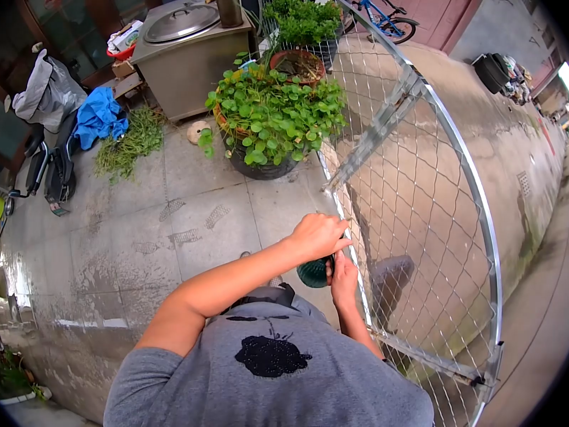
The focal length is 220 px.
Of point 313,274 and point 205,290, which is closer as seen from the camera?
point 205,290

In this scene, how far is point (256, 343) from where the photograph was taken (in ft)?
0.83

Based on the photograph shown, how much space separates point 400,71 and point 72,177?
2.47 meters

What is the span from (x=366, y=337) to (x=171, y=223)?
1448mm

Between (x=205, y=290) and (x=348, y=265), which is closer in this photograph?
(x=205, y=290)

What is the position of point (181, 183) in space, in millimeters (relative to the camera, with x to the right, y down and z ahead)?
(-753, -217, 1465)

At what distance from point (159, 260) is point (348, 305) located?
139.9 cm

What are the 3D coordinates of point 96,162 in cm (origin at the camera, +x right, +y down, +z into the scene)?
(-178.5, -46.6, 146.7)

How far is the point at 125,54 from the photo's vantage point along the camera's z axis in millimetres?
1156

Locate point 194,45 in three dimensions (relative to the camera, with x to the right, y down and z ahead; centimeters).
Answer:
(-47.9, -92.5, 85.9)

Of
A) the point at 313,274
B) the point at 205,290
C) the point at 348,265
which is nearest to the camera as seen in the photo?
the point at 205,290

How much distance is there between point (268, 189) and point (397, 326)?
1207mm

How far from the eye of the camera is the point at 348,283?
431mm

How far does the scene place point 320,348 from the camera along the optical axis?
256mm

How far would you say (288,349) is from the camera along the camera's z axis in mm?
250

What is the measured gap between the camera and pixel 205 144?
2.806 feet

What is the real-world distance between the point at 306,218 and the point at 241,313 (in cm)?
21.8

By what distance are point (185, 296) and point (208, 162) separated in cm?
139.0

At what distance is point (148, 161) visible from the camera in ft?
4.90

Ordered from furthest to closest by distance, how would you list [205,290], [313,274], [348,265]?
[313,274]
[348,265]
[205,290]

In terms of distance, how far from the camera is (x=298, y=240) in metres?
0.38

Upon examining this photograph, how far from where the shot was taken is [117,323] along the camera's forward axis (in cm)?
116.6
